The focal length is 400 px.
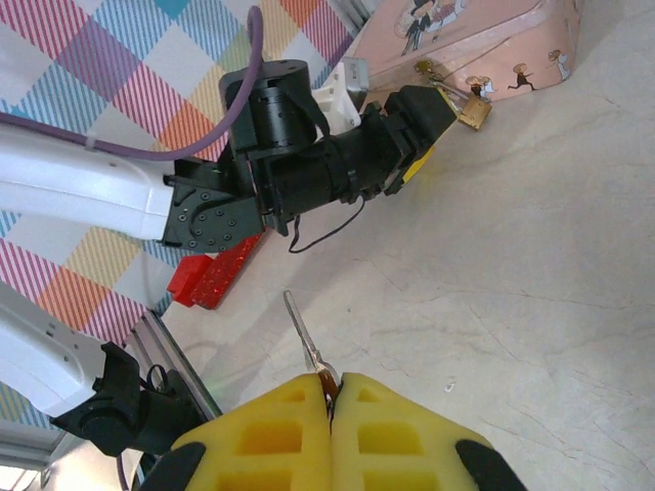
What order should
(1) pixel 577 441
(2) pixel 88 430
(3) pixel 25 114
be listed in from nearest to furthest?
(1) pixel 577 441 → (2) pixel 88 430 → (3) pixel 25 114

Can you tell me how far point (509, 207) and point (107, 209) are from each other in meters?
0.330

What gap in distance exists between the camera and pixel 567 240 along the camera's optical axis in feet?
1.016

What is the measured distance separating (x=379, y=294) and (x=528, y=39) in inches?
10.83

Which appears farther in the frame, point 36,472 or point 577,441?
point 36,472

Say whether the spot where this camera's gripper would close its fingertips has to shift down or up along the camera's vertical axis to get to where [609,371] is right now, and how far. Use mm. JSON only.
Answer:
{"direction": "down", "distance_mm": 43}

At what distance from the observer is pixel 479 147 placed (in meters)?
0.420

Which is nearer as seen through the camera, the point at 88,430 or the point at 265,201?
the point at 265,201

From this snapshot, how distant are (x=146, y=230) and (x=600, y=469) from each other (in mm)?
332

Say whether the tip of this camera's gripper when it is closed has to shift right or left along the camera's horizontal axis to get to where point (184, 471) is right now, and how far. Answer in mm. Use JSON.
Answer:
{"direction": "left", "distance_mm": 21}

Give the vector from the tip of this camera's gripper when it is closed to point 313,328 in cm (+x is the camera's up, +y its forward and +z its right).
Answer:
(-5.4, 34.7, -1.1)

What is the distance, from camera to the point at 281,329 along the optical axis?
1.548ft

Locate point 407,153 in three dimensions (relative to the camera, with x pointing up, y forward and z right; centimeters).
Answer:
(7.9, 34.3, 7.3)

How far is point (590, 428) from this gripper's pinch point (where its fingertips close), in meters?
0.232

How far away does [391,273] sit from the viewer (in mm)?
408

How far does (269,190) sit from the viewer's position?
1.055ft

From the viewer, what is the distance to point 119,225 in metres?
0.296

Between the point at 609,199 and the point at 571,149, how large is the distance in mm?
66

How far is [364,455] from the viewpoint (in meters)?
0.061

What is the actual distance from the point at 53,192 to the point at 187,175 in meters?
0.089

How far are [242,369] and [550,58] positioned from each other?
18.23 inches

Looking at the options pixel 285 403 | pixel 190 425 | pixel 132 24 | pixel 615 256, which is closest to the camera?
pixel 285 403

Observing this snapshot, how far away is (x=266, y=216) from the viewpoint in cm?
33.8

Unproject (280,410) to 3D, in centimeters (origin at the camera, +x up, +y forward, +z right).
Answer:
(-3.0, 7.4, -0.8)

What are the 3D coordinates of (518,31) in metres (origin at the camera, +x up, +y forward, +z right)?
(0.196, 0.362, 0.178)

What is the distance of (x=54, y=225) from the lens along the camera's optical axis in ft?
2.089

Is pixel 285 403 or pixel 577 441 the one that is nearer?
pixel 285 403
